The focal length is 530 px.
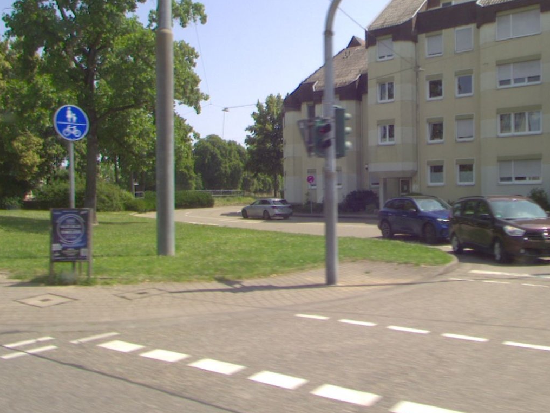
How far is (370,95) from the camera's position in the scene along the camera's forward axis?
3591cm

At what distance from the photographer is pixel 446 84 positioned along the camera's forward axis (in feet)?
109

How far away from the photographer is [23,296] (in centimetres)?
881

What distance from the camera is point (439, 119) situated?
33588 mm

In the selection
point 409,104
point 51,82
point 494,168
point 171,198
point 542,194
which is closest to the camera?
point 171,198

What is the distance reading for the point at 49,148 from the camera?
44.5 metres

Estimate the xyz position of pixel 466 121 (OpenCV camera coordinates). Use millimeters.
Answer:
(12198, -5152, 32475)

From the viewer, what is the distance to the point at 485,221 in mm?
13359

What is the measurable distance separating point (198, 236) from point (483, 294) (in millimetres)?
12961

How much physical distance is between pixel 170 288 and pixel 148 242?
834cm

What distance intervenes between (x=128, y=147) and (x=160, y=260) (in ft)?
59.3

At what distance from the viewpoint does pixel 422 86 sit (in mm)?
34333

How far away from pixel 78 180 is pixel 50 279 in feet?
125

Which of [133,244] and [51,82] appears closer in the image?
[133,244]

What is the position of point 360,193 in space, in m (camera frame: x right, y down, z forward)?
(6.32, -0.89, 38.57)

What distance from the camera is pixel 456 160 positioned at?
108ft

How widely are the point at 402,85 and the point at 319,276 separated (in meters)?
26.2

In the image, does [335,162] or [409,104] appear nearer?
[335,162]

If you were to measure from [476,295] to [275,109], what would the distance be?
205 ft

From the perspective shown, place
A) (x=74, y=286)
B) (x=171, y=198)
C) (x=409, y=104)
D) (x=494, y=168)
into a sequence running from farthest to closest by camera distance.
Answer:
(x=409, y=104) → (x=494, y=168) → (x=171, y=198) → (x=74, y=286)

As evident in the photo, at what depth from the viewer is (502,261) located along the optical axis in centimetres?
1240

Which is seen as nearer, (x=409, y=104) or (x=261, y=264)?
(x=261, y=264)

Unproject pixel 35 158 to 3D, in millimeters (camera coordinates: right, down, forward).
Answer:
(-16945, -3324, 40399)
